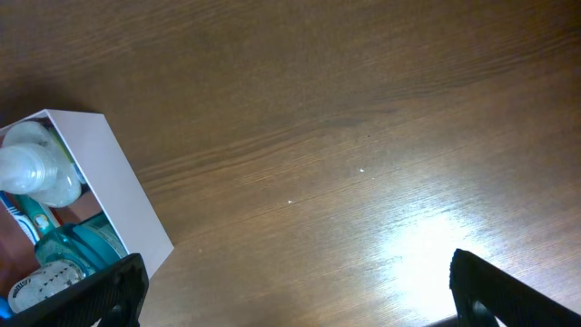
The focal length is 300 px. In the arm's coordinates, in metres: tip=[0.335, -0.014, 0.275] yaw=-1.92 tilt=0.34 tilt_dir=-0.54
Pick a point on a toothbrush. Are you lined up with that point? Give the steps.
Toothbrush: pixel (19, 216)
Where the gripper would land: (274, 167)
Offset right in the image ≈ -0.300 m
Offset up in the image ≈ -0.054 m
Image right, in the arm's axes = (cos(yaw), sin(yaw)) = (cos(-1.92), sin(-1.92)) = (-0.342, -0.940)
Image up, in the arm's axes = (-sin(yaw), cos(yaw)) = (0.940, -0.342)
Move = offset right × image right + offset up × image up = -0.300 × (-0.342, -0.940) + (-0.054) × (0.940, -0.342) = (0.052, 0.300) m
Target = tip + move = (0.335, -0.014) + (0.052, 0.300) = (0.387, 0.286) m
Length of the move = √(0.052² + 0.300²) = 0.304 m
Lined up (within 0.02 m)? 0.304 ≥ 0.02, so no
